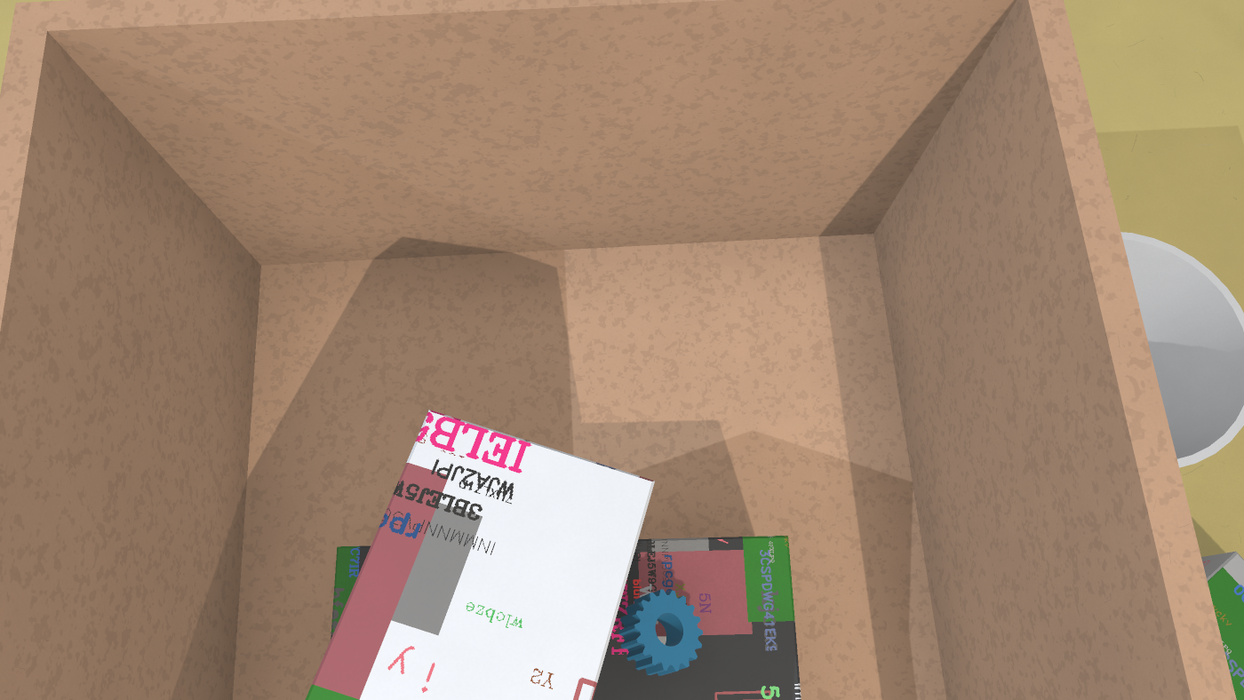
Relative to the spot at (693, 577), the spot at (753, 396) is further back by 8.7 centimeters.
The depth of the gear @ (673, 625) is 30.4 centimeters.
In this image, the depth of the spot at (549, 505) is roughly 25.8 centimeters.
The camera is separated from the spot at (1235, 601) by 35.3 centimeters.
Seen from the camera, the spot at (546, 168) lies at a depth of 35.3 centimeters.
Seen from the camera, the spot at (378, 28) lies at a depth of 27.1 centimeters.
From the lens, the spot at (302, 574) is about 38.0 centimeters away.
